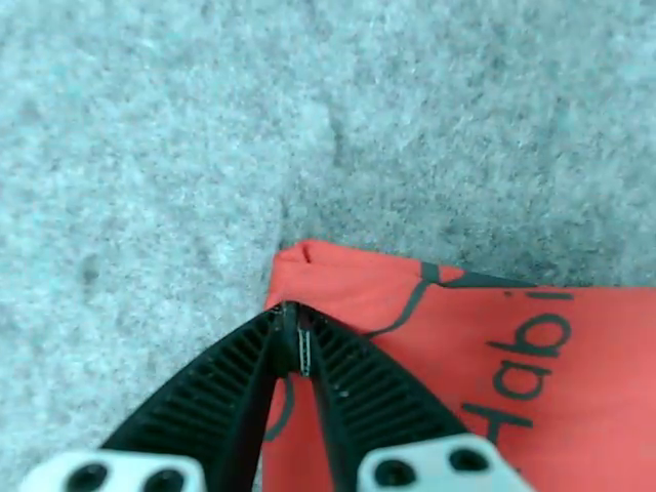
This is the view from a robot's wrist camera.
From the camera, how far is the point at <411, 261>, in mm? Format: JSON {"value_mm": 121}
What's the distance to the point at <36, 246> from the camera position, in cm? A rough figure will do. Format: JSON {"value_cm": 11}
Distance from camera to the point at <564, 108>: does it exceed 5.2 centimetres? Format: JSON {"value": true}
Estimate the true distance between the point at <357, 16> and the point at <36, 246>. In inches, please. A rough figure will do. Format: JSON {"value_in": 4}
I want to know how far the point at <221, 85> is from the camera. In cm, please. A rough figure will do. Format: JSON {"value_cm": 11}
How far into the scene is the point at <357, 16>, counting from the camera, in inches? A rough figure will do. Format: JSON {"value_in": 4}
